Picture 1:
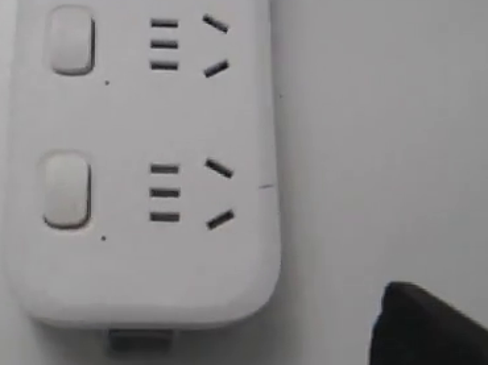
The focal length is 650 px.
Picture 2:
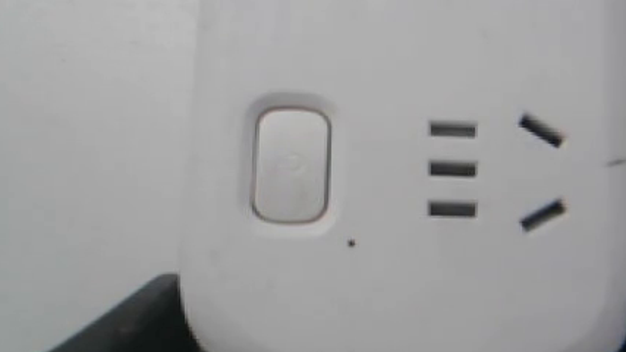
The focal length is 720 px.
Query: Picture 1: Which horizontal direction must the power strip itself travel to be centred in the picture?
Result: right
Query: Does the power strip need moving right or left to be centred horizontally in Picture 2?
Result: left
